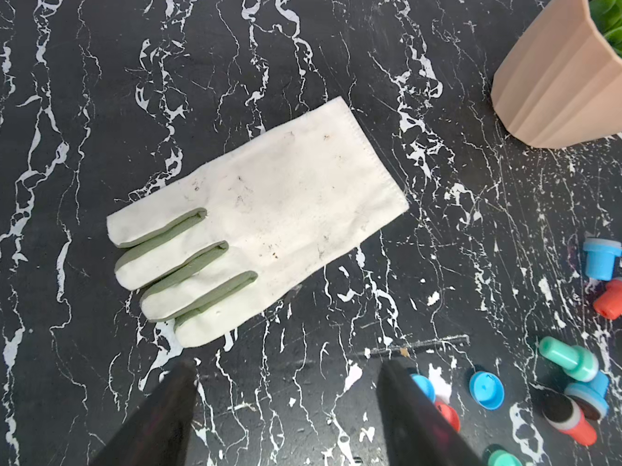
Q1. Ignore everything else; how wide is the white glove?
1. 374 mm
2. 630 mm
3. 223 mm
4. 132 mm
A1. 4.

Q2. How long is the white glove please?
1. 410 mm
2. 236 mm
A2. 2.

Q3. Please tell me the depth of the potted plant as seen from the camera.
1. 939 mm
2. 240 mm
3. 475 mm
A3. 2.

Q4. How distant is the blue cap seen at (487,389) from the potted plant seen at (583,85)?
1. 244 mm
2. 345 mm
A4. 1.

